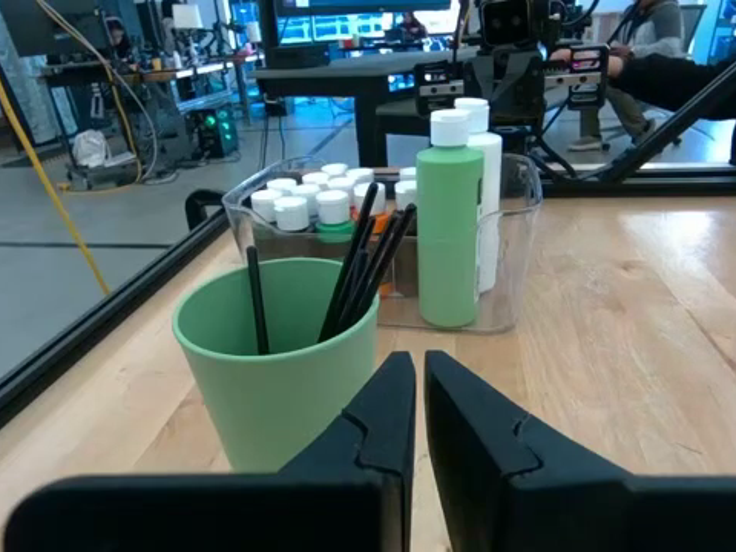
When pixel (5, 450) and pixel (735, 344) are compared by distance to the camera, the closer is pixel (5, 450).
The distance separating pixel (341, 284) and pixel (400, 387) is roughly 14.5 centimeters.
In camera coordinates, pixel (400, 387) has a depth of 8.5 centimeters.
